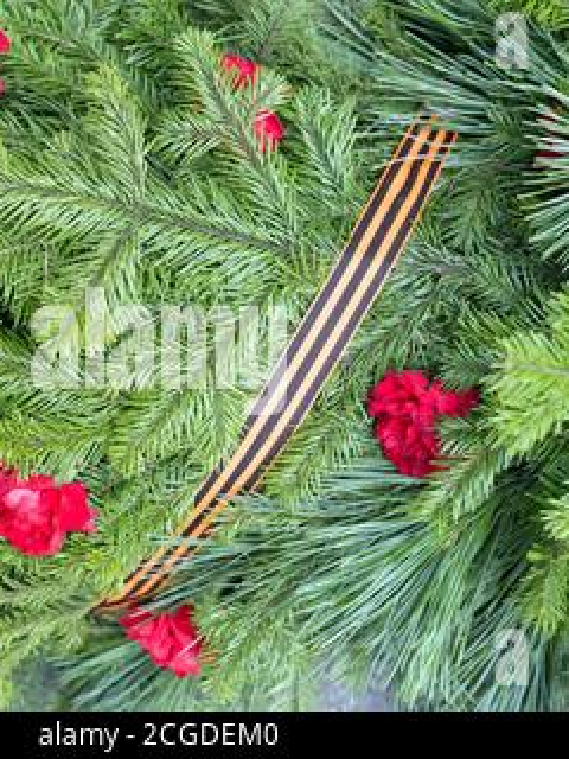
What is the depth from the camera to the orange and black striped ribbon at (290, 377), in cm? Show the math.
Edges: (444, 127), (142, 599)
True size parallel to the image plane: about 39.2 cm
Apparent size = sqrt((444 - 142)^2 + (599 - 127)^2) = 560 px
Focal length: about 1080 px
Distance from the camera = focal length * true size / apparent size = 1080 * 39.2 / 560 = 75.6 cm
